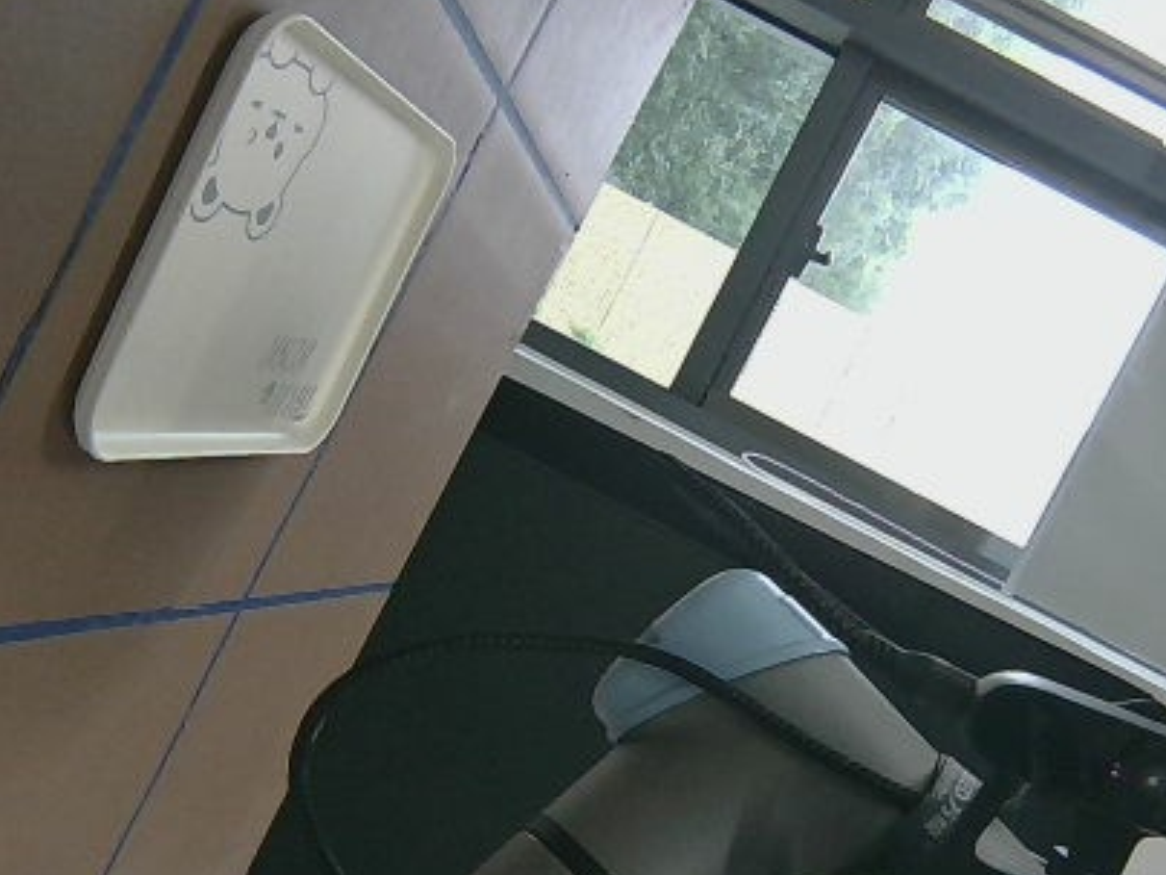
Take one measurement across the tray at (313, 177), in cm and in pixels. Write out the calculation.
True size: about 22.4 cm
Edges: (180, 456), (365, 67)
Size in pixels = sqrt((365 - 180)^2 + (456 - 67)^2) = 431 px
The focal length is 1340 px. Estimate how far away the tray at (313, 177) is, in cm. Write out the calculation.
Depth = focal length * true size / size in pixels = 1340 * 22.4 / 431 = 69.6 cm
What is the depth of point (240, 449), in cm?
77.5
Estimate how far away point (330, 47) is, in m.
0.636
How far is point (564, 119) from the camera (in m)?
1.097
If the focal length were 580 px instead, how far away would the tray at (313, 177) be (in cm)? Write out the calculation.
Depth = focal length * true size / size in pixels = 580 * 22.4 / 431 = 30.1 cm
